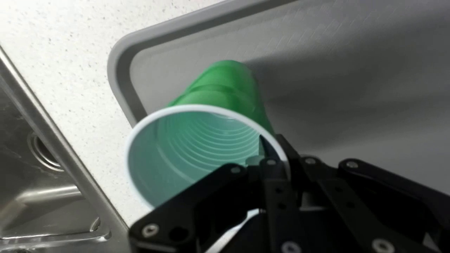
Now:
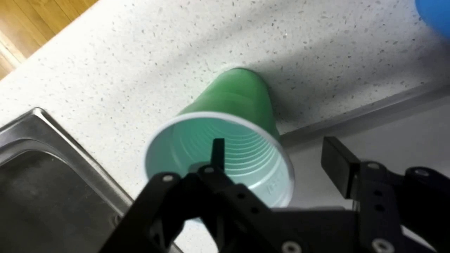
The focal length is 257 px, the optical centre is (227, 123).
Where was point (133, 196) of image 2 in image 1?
[29, 82]
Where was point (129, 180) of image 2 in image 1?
[25, 60]
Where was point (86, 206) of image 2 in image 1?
[3, 120]
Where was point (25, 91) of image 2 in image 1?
out of view
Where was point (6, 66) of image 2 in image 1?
out of view
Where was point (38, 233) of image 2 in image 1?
out of view
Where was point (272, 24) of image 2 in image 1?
out of view
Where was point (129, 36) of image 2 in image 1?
out of view
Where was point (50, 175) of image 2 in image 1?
out of view
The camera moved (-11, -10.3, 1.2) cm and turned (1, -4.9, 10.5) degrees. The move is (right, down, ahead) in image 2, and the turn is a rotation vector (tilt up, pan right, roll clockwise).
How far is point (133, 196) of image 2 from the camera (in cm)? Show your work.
In image 1: (29, 82)
Lens distortion: small
With the camera's turn undone = (29, 82) rotated by (-1, 4.9, -10.5) degrees = (59, 121)
Disparity in y = 121 - 196 = -75 px
Pixels from centre = 121 - 123 = -2 px
Depth = (focal length * move down - pixels from centre * move ahead) / disparity = (257 * (-10.3) - (-2) * 1.2) / (-75) = (-2647.1 - (-2.4)) / (-75) = -2644.7 / (-75) = 35.3 cm
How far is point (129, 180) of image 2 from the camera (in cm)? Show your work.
In image 1: (25, 60)
Lens distortion: small
With the camera's turn undone = (25, 60) rotated by (-1, 4.9, -10.5) degrees = (52, 102)
Disparity in y = 102 - 180 = -78 px
Pixels from centre = 102 - 123 = -21 px
Depth = (focal length * move down - pixels from centre * move ahead) / disparity = (257 * (-10.3) - (-21) * 1.2) / (-78) = (-2647.1 - (-25.2)) / (-78) = -2621.9 / (-78) = 33.6 cm
